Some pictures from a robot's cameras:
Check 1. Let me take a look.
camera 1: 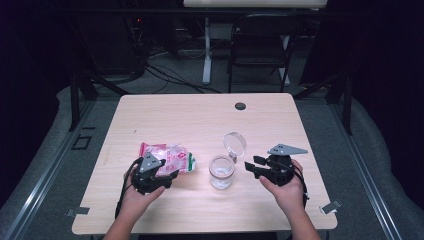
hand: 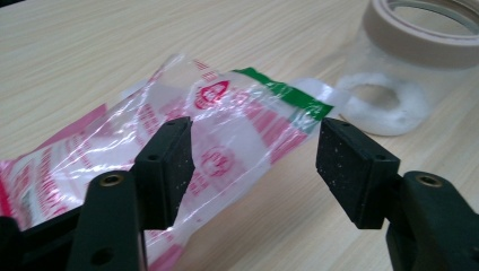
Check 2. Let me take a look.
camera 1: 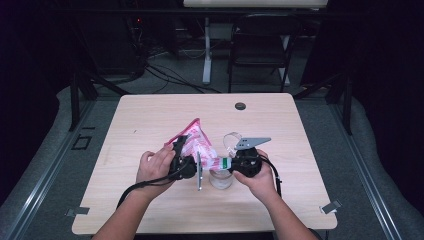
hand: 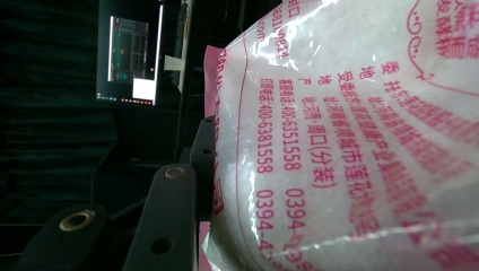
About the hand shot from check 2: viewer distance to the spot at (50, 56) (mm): 2484
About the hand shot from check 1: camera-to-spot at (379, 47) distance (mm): 158
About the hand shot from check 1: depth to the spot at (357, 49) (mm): 179
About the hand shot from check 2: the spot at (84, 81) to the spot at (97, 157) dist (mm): 895
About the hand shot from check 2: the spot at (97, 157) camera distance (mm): 2917
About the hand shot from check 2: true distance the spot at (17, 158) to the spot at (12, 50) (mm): 1179
